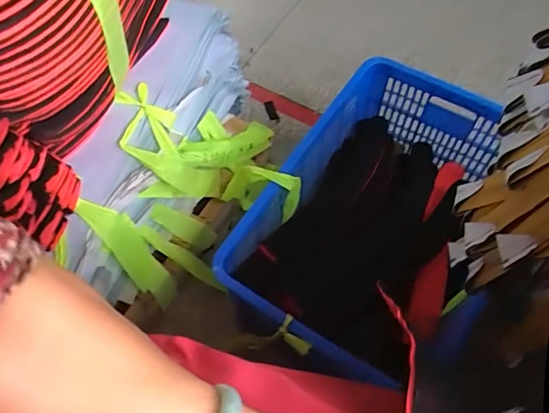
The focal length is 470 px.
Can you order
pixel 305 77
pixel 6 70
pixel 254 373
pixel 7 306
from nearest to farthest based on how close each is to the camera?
pixel 7 306, pixel 254 373, pixel 6 70, pixel 305 77

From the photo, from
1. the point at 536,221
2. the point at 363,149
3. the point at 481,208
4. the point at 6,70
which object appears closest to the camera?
the point at 536,221

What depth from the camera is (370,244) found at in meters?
1.053

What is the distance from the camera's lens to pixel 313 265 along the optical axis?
3.485 feet

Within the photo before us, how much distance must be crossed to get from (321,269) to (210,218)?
283 millimetres

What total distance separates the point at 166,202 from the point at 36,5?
1.522 ft

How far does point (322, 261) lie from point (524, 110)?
0.601 meters

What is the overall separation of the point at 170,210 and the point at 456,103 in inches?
26.24

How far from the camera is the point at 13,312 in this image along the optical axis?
256 millimetres

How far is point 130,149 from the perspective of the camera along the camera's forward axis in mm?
945

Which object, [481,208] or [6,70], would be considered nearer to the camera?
[481,208]

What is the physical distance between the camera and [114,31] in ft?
2.739

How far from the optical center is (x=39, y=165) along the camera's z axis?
76.3 centimetres

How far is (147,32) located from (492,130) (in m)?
0.825

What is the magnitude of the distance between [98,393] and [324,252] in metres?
0.833

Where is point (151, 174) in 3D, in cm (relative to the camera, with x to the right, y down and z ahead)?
(-24.7, -6.5, 95.0)

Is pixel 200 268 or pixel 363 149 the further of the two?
pixel 363 149

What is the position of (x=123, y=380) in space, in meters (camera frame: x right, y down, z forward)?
(-0.087, 0.100, 0.271)

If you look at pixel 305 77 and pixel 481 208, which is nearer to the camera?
pixel 481 208

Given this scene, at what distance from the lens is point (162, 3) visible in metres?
1.084

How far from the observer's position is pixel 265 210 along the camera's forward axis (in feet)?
2.912

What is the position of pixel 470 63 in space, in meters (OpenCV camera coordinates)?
(0.648, -0.472, 1.562)

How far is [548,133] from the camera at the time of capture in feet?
1.618
